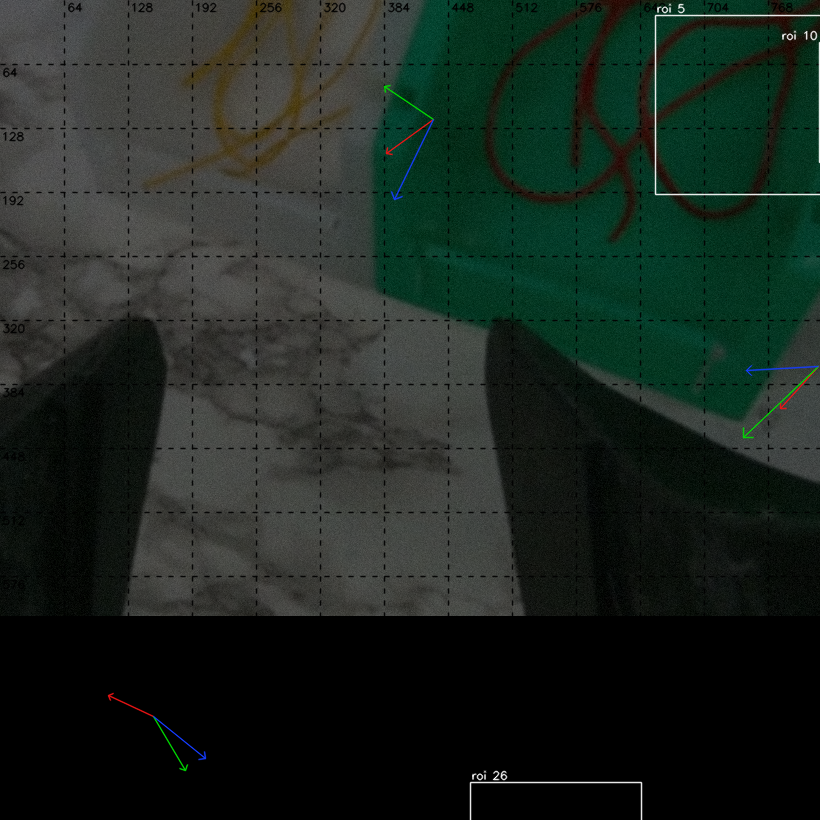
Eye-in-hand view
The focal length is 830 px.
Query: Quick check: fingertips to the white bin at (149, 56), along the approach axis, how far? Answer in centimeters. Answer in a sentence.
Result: Measured along the approach axis, the fingertips are short of the white bin at (149, 56) by 17.0cm.
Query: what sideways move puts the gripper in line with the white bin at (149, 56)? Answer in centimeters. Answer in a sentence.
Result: The side offset from the fingertips to the white bin at (149, 56) works out to 7.0cm to the left.
